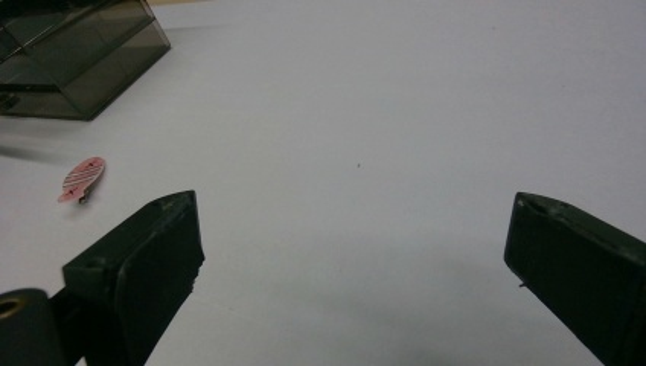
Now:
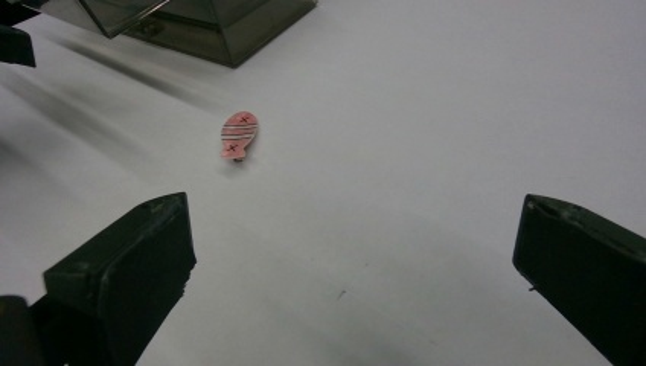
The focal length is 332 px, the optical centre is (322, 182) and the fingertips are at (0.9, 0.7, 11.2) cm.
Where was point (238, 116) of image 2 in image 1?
[86, 163]
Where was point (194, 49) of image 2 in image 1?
[49, 112]
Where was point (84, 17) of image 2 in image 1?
out of view
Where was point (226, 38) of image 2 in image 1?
[68, 96]
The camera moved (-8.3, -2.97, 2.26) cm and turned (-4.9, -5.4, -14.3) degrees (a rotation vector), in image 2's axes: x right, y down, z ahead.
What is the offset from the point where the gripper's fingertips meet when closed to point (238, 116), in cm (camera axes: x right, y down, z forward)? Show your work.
In image 1: (86, 163)
Lens distortion: small
Corrected for the turn = (86, 163) rotated by (4.9, 5.4, 14.3) degrees = (141, 85)
Parallax in x = 141 - 238 = -97 px
Pixels from centre = 141 - 322 = -181 px
Depth = (focal length * move right - pixels from centre * move ahead) / parallax = (332 * (-8.3) - (-181) * 2.26) / (-97) = (-2755.6 - (-409.06)) / (-97) = -2346.54 / (-97) = 24.2 cm
Right of the camera = (x - centre x) * depth / focal length = (238 - 322) * 24.2 / 332 = -6.1 cm
Down from the camera = (y - centre y) * depth / focal length = (116 - 182) * 24.2 / 332 = -4.8 cm
Offset = (right, down, depth) - fingertips = (-6.1, -4.8, 24.2) - (0.9, 0.7, 11.2) = (-7.0, -5.5, 13.0) cm
Between the fingers? no
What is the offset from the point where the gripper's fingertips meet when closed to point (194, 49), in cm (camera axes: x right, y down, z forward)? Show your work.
In image 1: (49, 112)
Lens distortion: small
Corrected for the turn = (49, 112) rotated by (4.9, 5.4, 14.3) degrees = (118, 28)
Parallax in x = 118 - 194 = -76 px
Pixels from centre = 118 - 322 = -204 px
Depth = (focal length * move right - pixels from centre * move ahead) / parallax = (332 * (-8.3) - (-204) * 2.26) / (-76) = (-2755.6 - (-461.04)) / (-76) = -2294.56 / (-76) = 30.2 cm
Right of the camera = (x - centre x) * depth / focal length = (194 - 322) * 30.2 / 332 = -11.6 cm
Down from the camera = (y - centre y) * depth / focal length = (49 - 182) * 30.2 / 332 = -12.1 cm
Offset = (right, down, depth) - fingertips = (-11.6, -12.1, 30.2) - (0.9, 0.7, 11.2) = (-12.5, -12.8, 19.0) cm
Between the fingers? no
